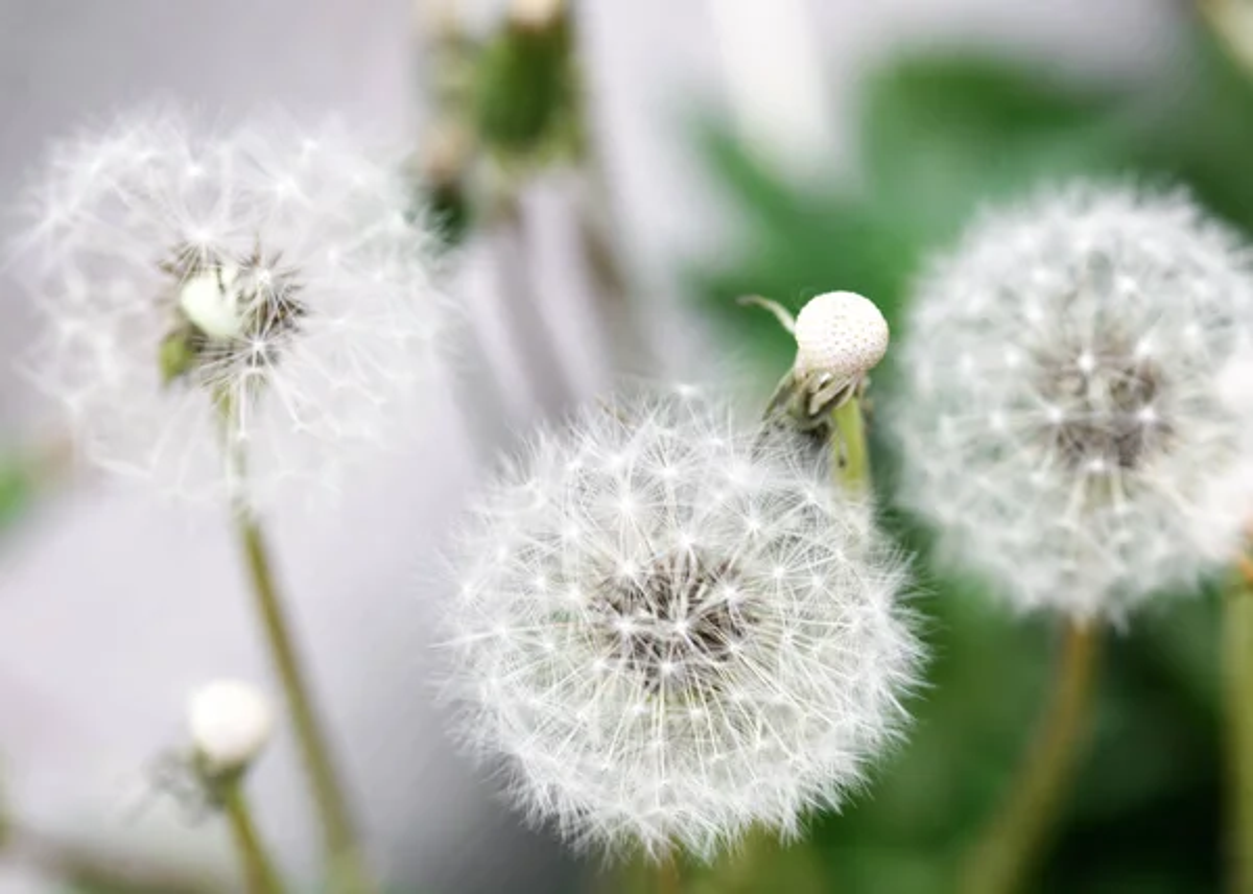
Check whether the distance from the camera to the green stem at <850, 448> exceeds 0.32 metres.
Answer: No
